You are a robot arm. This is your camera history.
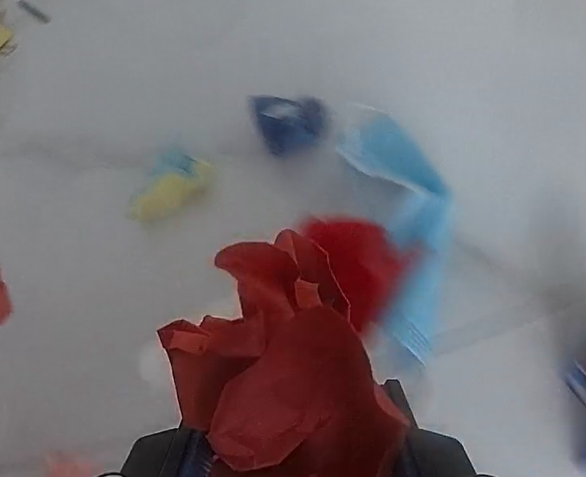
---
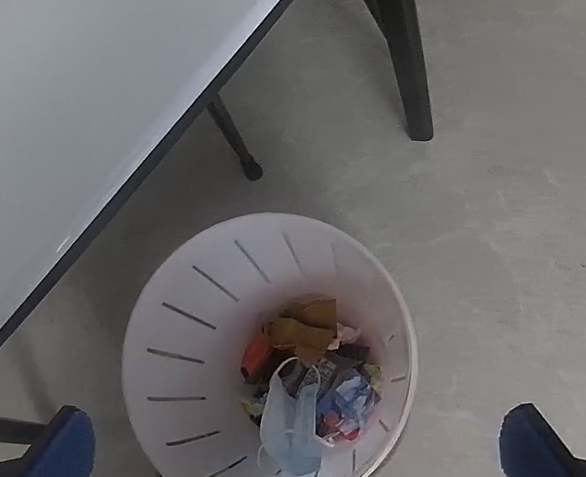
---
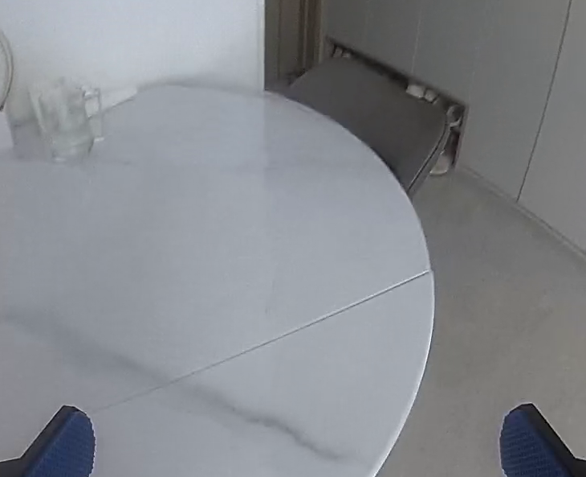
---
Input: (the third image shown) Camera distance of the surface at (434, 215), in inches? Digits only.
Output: 80.9
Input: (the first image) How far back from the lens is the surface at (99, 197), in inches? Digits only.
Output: 14.8
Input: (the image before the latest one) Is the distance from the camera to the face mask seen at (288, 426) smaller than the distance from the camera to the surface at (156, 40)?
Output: no
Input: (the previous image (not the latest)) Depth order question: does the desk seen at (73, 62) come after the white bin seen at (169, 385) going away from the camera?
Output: no
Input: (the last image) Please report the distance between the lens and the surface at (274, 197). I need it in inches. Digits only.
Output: 29.7
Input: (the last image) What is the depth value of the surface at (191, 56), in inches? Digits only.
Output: 45.0
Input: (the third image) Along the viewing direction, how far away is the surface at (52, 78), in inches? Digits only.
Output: 37.7
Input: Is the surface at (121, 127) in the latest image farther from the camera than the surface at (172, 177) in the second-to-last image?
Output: no
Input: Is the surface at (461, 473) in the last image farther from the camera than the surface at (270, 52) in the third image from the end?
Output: yes
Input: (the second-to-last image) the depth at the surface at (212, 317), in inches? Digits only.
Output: 20.7
